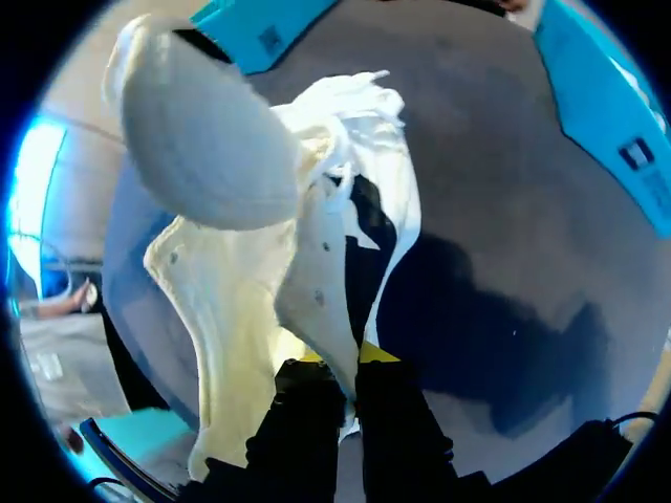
Operator: What's the distance to pixel column 447, row 182 from the camera position? Tell me briefly.
Robot: Somewhere near 17.2 centimeters.
Operator: Find the distance between pixel column 520, row 327 and pixel column 351, row 70. Tell me briefly.
Robot: About 33.2 centimeters apart.
Operator: From the camera, how far is pixel column 536, row 262? Answer in a sentence.
Robot: Pixel column 536, row 262 sits about 15.0 centimeters away.
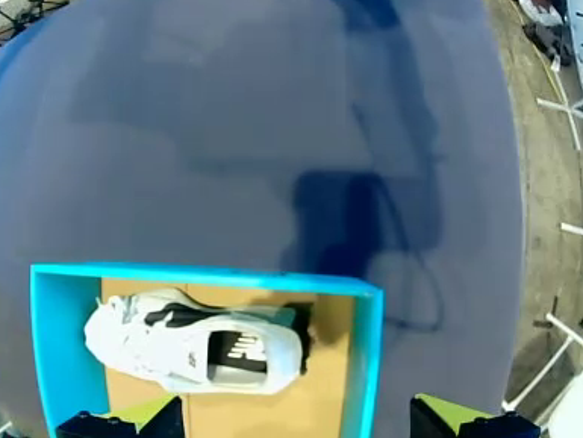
Operator: What's the distance to pixel column 137, row 108 from the camera position? Tell me briefly.
Robot: Somewhere near 44.4 centimeters.
Operator: Find the distance between pixel column 330, row 425 and pixel column 108, row 250. Tell me briefly.
Robot: About 39.7 centimeters apart.
Operator: From the camera, how far is pixel column 262, row 34? Answer in a sentence.
Robot: Pixel column 262, row 34 sits about 44.2 centimeters away.
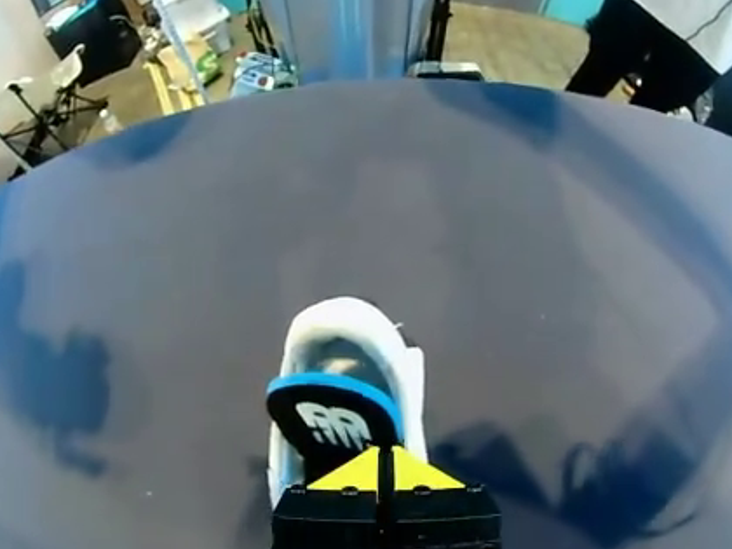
Operator: What's the distance to pixel column 182, row 244 from the camera position? Tell me briefly.
Robot: Somewhere near 30.3 centimeters.
Operator: Find the distance between pixel column 213, row 89 and pixel column 124, row 253. Tell me briefly.
Robot: About 151.3 centimeters apart.
Operator: From the camera, how far is pixel column 579, row 394? Answer in a sentence.
Robot: Pixel column 579, row 394 sits about 24.3 centimeters away.
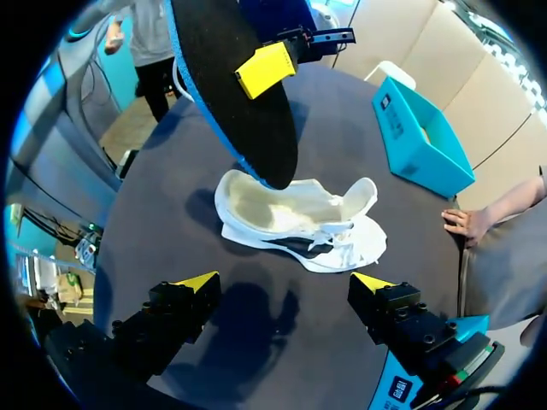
Operator: What's the distance to pixel column 208, row 261 from the camera position? Tell me briefly.
Robot: Somewhere near 26.8 centimeters.
Operator: Find the distance between pixel column 328, row 73 and pixel column 356, row 240. Tell me briefly.
Robot: About 72.1 centimeters apart.
Operator: From the camera, how far is pixel column 356, row 240? Answer in a sentence.
Robot: Pixel column 356, row 240 sits about 22.7 centimeters away.
